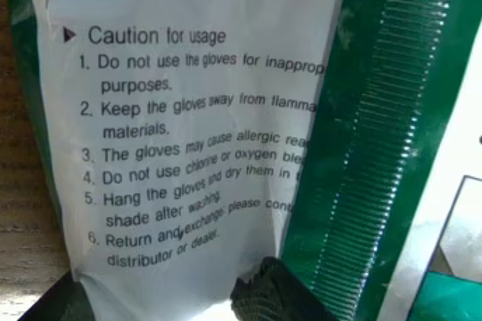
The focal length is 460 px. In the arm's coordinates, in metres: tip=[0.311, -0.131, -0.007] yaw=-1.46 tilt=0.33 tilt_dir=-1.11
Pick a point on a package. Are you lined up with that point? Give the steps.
Package: at (453, 248)
Where the gripper would land: (169, 282)
Error right in the image ≈ 0.057 m
Error up in the image ≈ 0.007 m
Image right, in the arm's axes = (cos(yaw), sin(yaw)) = (cos(-1.46), sin(-1.46)) = (0.111, -0.994)
Image up, in the arm's axes = (-sin(yaw), cos(yaw)) = (0.994, 0.111)
Move = error right × image right + error up × image up = 0.057 × (0.111, -0.994) + 0.007 × (0.994, 0.111) = (0.013, -0.056) m
New position = tip + move = (0.311, -0.131) + (0.013, -0.056) = (0.324, -0.187) m
Distance to move = √(0.013² + (-0.056)²) = 0.057 m
Lined up (within 0.02 m)? 0.057 ≥ 0.02, so no
